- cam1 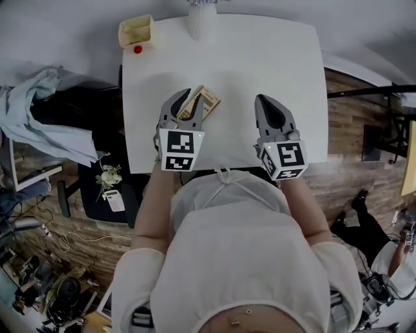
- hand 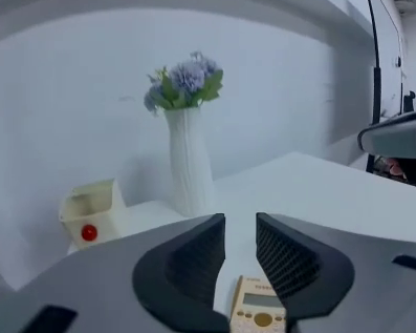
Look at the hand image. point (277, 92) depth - 0.62 m.
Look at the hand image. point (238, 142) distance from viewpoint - 0.63 m.
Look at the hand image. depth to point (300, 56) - 0.59 m.
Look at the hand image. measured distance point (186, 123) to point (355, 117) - 1.51 m.
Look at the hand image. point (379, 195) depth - 0.27 m.
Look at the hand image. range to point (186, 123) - 0.30 m.
